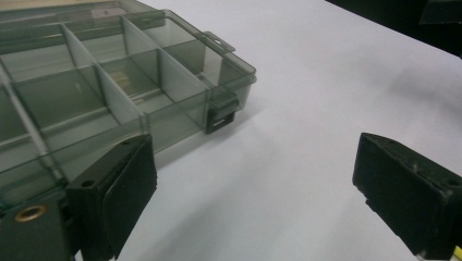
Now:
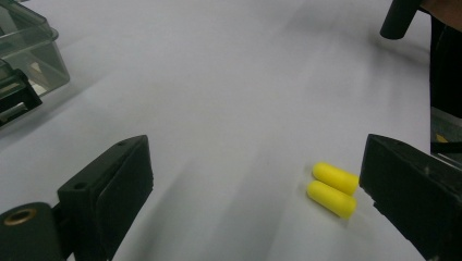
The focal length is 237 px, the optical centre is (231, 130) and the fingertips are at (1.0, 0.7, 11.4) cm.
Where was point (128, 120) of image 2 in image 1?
[284, 144]
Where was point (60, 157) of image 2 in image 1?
[245, 161]
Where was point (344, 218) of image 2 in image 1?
out of view
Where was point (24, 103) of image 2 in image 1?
[225, 120]
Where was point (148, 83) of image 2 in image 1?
[295, 118]
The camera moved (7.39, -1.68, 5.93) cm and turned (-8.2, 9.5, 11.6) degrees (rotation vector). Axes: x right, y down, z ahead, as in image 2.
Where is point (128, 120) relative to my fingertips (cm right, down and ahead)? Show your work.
Match in image 1: (284, 144)
Lens distortion: small
Without the rotation = (284, 144) rotated by (8.2, -9.5, -11.6) degrees = (242, 103)
Disparity in x = 242 - 128 = 114 px
Pixels from centre = 242 - 231 = 11 px
Depth = (focal length × move right - pixels from centre × move ahead) / disparity = (237 × 7.39 - 11 × 5.93) / 114 = (1751.43 - 65.23) / 114 = 1686.2 / 114 = 14.8 cm
Right of the camera = (x - centre x) × depth / focal length = (128 - 231) × 14.8 / 237 = -6.4 cm
Down from the camera = (y - centre y) × depth / focal length = (120 - 130) × 14.8 / 237 = -0.6 cm
Offset = (right, down, depth) - fingertips = (-6.4, -0.6, 14.8) - (1.0, 0.7, 11.4) = (-7.4, -1.3, 3.4) cm
Would closing now pinch that exact spot? no
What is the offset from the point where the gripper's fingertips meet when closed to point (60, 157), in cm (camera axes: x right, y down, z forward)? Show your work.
Match in image 1: (245, 161)
Lens distortion: small
Without the rotation = (245, 161) rotated by (8.2, -9.5, -11.6) degrees = (208, 128)
Disparity in x = 208 - 60 = 148 px
Pixels from centre = 208 - 231 = -23 px
Depth = (focal length × move right - pixels from centre × move ahead) / disparity = (237 × 7.39 - (-23) × 5.93) / 148 = (1751.43 - (-136.39)) / 148 = 1887.82 / 148 = 12.8 cm
Right of the camera = (x - centre x) × depth / focal length = (60 - 231) × 12.8 / 237 = -9.2 cm
Down from the camera = (y - centre y) × depth / focal length = (157 - 130) × 12.8 / 237 = 1.5 cm
Offset = (right, down, depth) - fingertips = (-9.2, 1.5, 12.8) - (1.0, 0.7, 11.4) = (-10.2, 0.8, 1.4) cm
Would closing now pinch that exact spot? no
